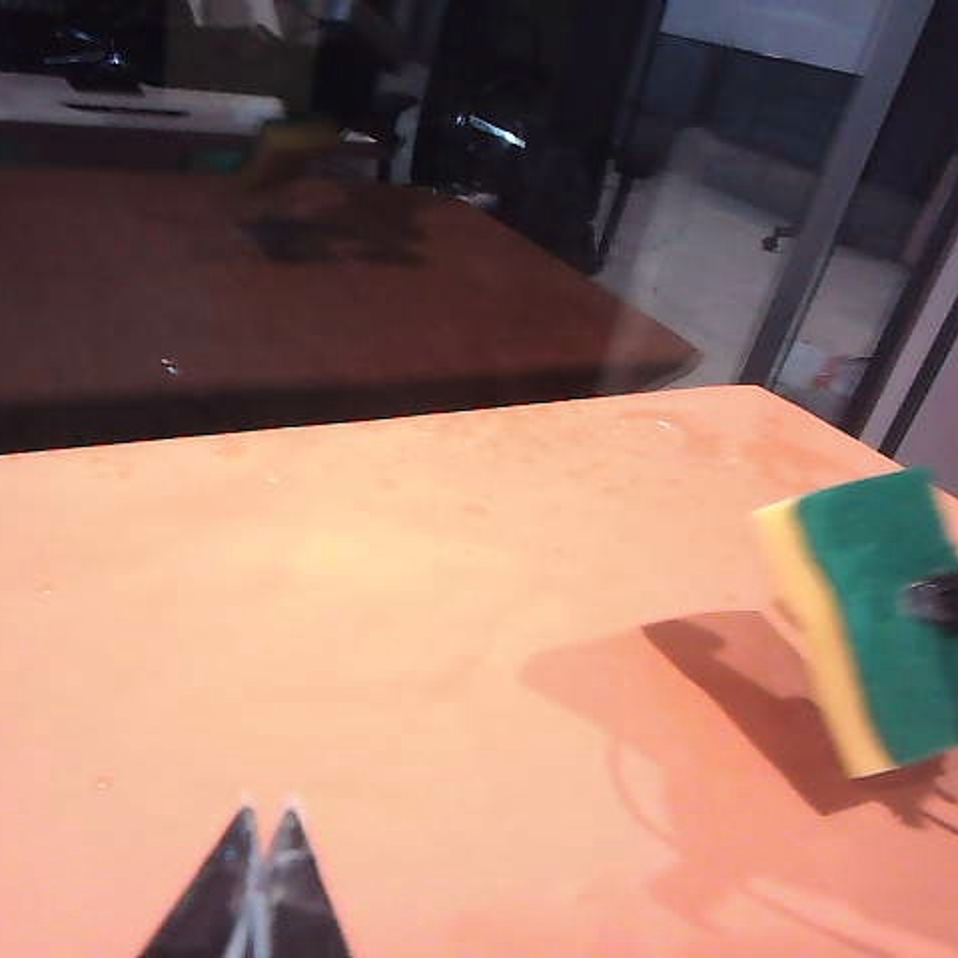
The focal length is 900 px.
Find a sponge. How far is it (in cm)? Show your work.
Position in the image: (875, 621)
Edge pixels: (843, 484), (931, 759)
Apparent span = sqrt((931 - 843)**2 + (759 - 484)**2) = 289 px
Physical span ~ 9.9 cm
Distance = focal length * physical span / apparent span = 900 * 9.9 / 289 = 30.8 cm
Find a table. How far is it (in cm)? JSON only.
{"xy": [100, 657], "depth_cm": 36.2}
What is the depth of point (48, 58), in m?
1.06
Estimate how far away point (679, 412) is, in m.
0.64
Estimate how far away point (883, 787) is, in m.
0.36
